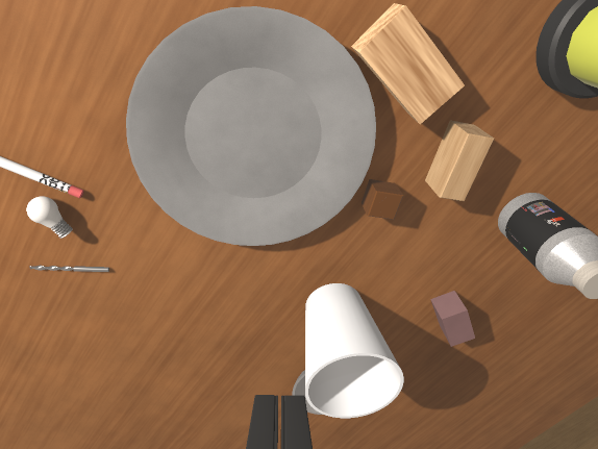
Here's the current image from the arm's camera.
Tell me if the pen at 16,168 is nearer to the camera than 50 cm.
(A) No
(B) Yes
B
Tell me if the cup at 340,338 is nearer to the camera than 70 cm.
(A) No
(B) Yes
B
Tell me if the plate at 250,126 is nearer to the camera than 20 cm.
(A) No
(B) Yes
A
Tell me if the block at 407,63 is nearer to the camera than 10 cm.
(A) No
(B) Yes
A
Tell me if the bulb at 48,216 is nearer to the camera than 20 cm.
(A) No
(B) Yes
A
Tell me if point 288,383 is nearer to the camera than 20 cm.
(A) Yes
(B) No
B
